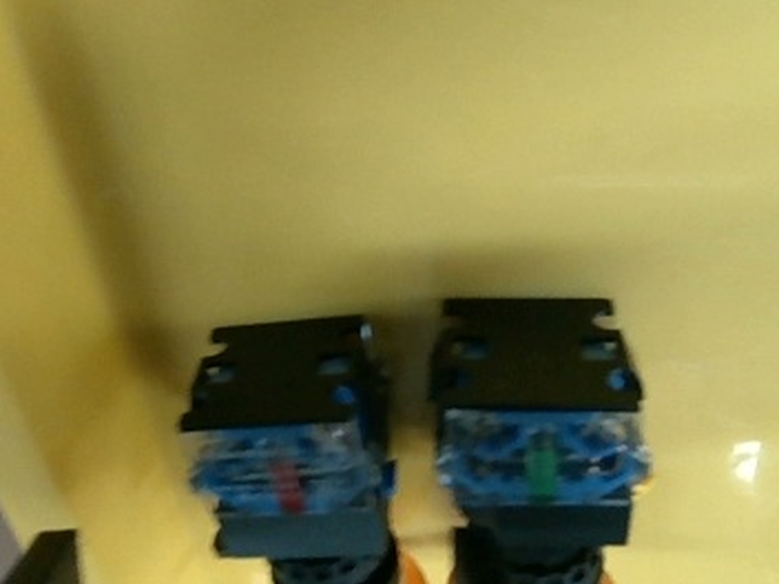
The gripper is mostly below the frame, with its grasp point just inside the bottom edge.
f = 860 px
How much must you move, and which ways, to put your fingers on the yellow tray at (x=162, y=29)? 1.5 cm left / 9.8 cm up / 1.2 cm back.
